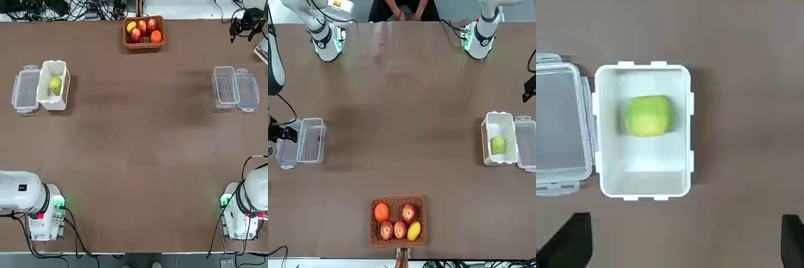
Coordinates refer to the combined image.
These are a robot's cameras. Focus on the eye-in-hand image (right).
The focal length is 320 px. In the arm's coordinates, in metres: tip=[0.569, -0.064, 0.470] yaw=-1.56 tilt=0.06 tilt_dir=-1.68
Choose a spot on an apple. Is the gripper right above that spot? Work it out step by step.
Apple: at (647, 116)
Where the gripper would land: (690, 115)
Gap right in the picture ≈ -0.069 m
Gap up in the picture ≈ 0.000 m
Picture right, in the arm's axes = (cos(yaw), sin(yaw)) = (cos(-1.56), sin(-1.56)) = (0.011, -1.000)
Picture up, in the arm's axes = (-sin(yaw), cos(yaw)) = (1.000, 0.011)
Move = gap right · picture right + gap up · picture up = -0.069 · (0.011, -1.000) + 0.000 · (1.000, 0.011) = (-0.001, 0.069) m
Target = tip + move = (0.569, -0.064) + (-0.001, 0.069) = (0.568, 0.005) m
Length of the move = √((-0.001)² + 0.069²) = 0.069 m
Lined up (within 0.02 m)? 0.069 ≥ 0.02, so no
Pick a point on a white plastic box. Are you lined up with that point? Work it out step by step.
White plastic box: at (646, 185)
Where the gripper would land: (690, 115)
Gap right in the picture ≈ -0.081 m
Gap up in the picture ≈ -0.131 m
Picture right, in the arm's axes = (cos(yaw), sin(yaw)) = (cos(-1.56), sin(-1.56)) = (0.011, -1.000)
Picture up, in the arm's axes = (-sin(yaw), cos(yaw)) = (1.000, 0.011)
Move = gap right · picture right + gap up · picture up = -0.081 · (0.011, -1.000) + (-0.131) · (1.000, 0.011) = (-0.132, 0.080) m
Target = tip + move = (0.569, -0.064) + (-0.132, 0.080) = (0.437, 0.016) m
Length of the move = √((-0.132)² + 0.080²) = 0.154 m
Lined up (within 0.02 m)? 0.154 ≥ 0.02, so no
